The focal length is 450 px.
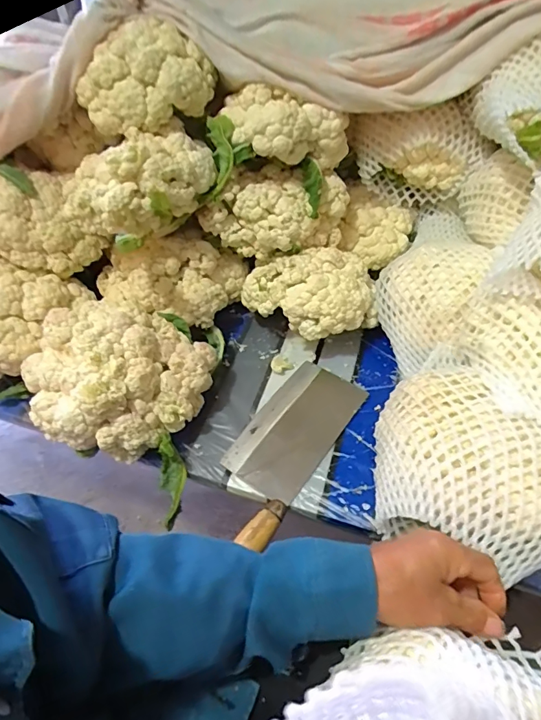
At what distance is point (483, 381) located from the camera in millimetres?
454

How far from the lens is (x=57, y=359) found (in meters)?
0.493

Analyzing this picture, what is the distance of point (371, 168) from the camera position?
600mm

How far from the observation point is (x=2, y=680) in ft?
0.727

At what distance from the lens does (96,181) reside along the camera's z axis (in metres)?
0.494

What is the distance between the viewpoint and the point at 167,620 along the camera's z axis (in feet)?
1.007

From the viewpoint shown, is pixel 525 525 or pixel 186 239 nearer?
pixel 525 525

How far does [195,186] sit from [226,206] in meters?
0.068

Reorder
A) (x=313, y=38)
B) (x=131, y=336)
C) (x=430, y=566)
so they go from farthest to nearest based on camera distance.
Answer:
(x=313, y=38)
(x=131, y=336)
(x=430, y=566)

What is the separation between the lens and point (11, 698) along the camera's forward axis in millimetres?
234

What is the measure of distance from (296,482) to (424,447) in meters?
0.150

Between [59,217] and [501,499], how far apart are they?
0.563 metres

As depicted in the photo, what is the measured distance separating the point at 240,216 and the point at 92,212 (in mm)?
171

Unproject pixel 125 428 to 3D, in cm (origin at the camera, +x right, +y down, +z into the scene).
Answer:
(-15.1, 7.2, 46.8)

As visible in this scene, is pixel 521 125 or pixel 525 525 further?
pixel 521 125

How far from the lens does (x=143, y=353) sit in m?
0.486

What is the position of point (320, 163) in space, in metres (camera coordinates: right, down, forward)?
(0.062, -0.248, 0.568)

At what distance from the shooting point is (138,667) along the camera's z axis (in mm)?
306

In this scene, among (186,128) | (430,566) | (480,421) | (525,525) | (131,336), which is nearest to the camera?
(430,566)

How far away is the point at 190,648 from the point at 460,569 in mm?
203

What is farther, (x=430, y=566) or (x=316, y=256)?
(x=316, y=256)

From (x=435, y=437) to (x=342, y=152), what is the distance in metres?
0.371

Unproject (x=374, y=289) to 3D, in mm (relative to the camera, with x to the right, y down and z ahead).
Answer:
(141, -97, 614)
